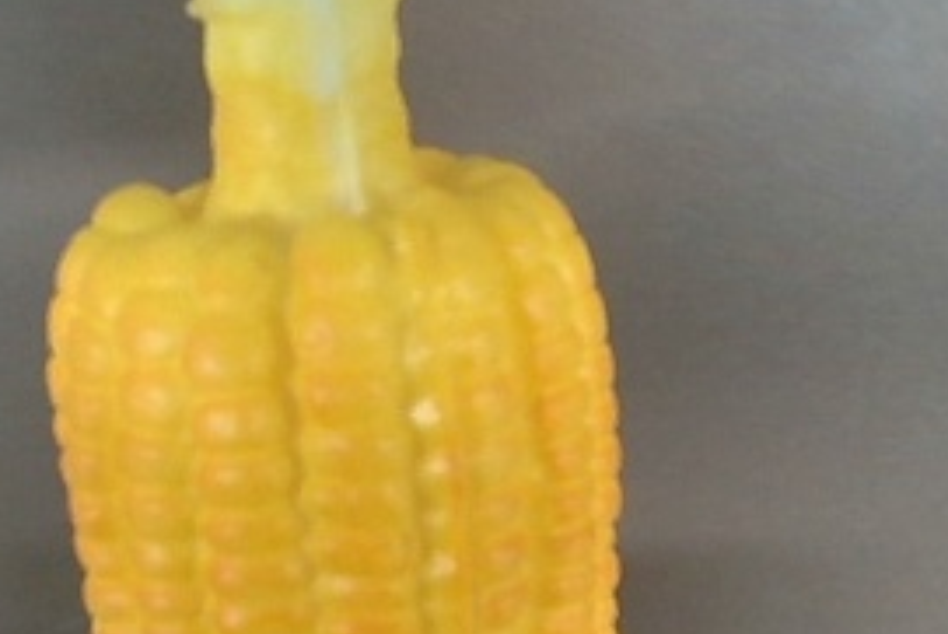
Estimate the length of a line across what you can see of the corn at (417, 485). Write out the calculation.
Real size ≈ 5.0 cm
Edge pixels: (76, 542), (621, 451)
Apparent size = √((621 - 76)² + (542 - 451)²) = 553 px
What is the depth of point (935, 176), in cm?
17.6
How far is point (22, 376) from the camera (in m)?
0.19
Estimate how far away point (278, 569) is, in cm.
11.2
